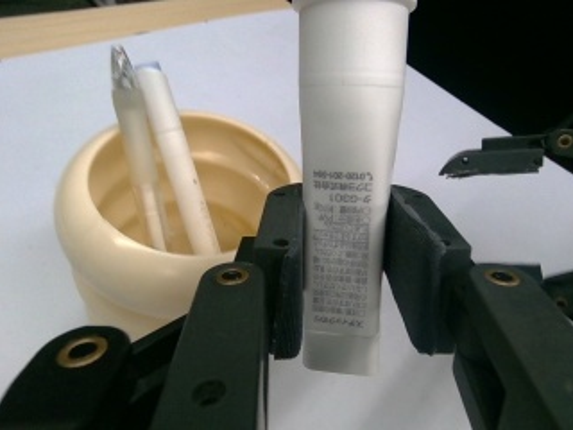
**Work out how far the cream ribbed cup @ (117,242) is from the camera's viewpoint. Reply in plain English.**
In camera coordinates, the cream ribbed cup @ (117,242) has a depth of 13.5 centimeters.

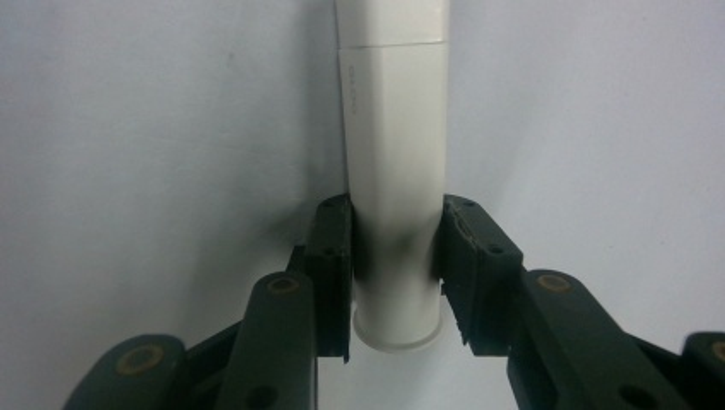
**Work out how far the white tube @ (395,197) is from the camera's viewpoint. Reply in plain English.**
In camera coordinates, the white tube @ (395,197) has a depth of 7.9 centimeters.

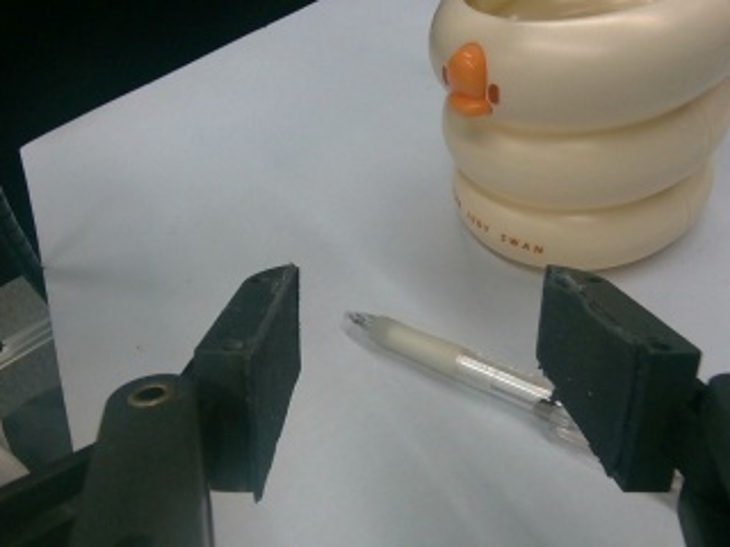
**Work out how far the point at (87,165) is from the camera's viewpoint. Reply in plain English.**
In camera coordinates, the point at (87,165) has a depth of 37.9 centimeters.

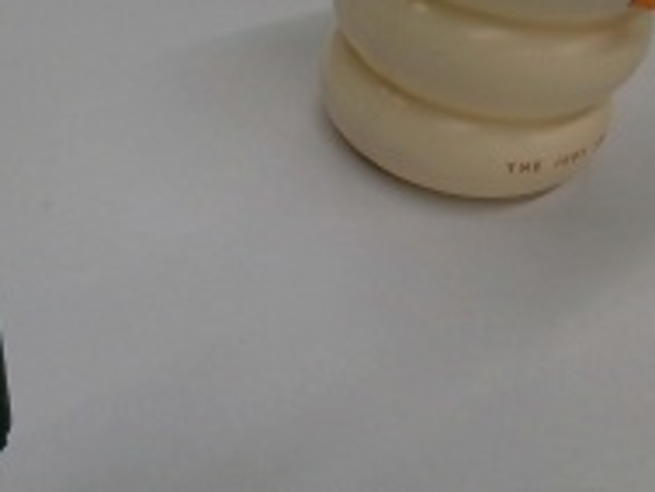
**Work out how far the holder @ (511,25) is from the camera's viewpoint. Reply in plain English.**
In camera coordinates, the holder @ (511,25) has a depth of 21.1 centimeters.

